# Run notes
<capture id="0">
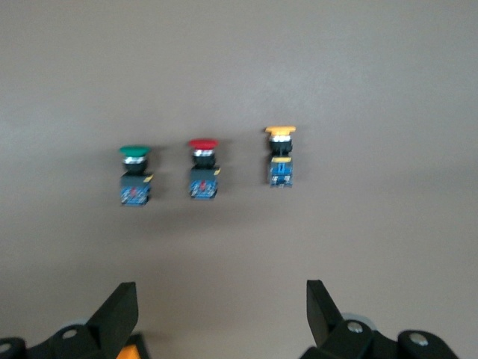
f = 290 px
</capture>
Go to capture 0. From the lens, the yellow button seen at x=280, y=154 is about 15 in away.
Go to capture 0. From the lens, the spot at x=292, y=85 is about 15 in away.
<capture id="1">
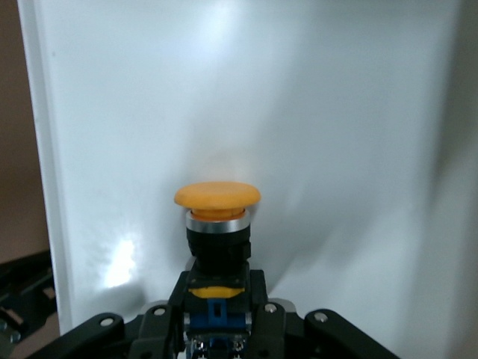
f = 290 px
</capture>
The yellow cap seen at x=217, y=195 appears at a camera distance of 5 in.
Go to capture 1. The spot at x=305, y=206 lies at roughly 6 in from the camera.
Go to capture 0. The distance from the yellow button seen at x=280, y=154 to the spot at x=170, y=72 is 7 in.
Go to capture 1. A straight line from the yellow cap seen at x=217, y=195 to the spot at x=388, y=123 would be 4 in long.
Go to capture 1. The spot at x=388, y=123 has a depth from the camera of 6 in.
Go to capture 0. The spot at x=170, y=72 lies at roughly 15 in from the camera.
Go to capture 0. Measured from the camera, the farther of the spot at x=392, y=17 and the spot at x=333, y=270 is the spot at x=333, y=270.
